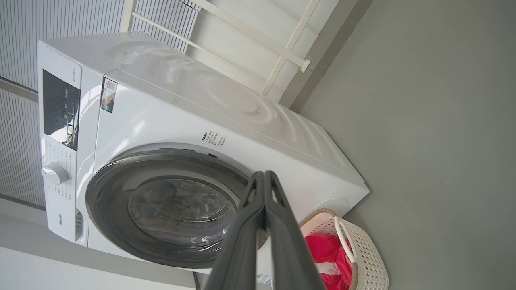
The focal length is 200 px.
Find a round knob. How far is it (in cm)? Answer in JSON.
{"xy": [54, 174], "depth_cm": 42.9}
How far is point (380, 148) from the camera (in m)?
0.625
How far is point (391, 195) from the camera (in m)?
0.534
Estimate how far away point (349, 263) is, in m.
0.443
